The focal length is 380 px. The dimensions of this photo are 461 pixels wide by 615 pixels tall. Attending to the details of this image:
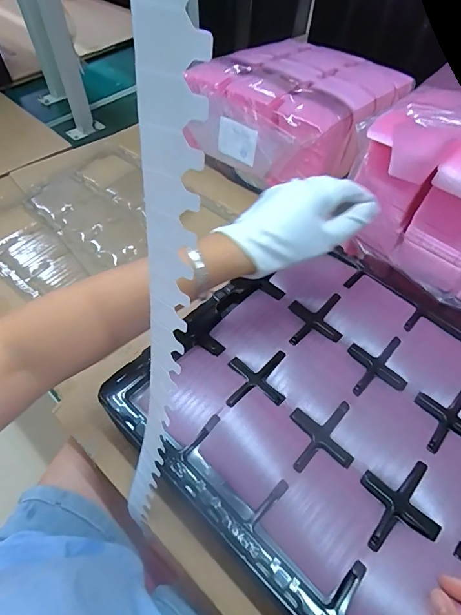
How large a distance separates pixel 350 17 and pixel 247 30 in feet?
1.156

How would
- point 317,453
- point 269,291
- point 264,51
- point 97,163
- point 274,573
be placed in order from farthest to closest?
point 97,163, point 264,51, point 269,291, point 317,453, point 274,573

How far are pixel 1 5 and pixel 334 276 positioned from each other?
1446mm

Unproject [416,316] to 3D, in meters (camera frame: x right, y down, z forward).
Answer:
(0.213, 0.011, 0.437)

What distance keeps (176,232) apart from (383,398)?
298mm

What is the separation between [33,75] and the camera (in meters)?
0.926

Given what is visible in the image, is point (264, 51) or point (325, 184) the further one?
point (264, 51)

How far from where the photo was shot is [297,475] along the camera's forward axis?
1.075 ft

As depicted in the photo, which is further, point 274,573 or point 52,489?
point 52,489

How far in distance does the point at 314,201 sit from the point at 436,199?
16.0 centimetres

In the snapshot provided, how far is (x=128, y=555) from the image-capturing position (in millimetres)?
518

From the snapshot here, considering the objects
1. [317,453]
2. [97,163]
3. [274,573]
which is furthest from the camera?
[97,163]

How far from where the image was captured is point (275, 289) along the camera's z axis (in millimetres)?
460

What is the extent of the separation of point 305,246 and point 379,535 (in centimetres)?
25.2

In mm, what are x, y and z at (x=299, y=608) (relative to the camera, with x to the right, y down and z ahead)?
(52, 227, 288)

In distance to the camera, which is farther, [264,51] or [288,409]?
[264,51]

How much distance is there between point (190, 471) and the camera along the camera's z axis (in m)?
0.337

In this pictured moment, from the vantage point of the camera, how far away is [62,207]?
659 mm

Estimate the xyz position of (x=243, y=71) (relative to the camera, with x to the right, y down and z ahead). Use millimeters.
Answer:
(22, -393, 635)

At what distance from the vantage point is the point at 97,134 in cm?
81.5

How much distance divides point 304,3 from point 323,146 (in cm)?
77.9

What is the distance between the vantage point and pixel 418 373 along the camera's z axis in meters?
0.404

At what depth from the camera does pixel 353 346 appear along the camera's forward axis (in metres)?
0.421
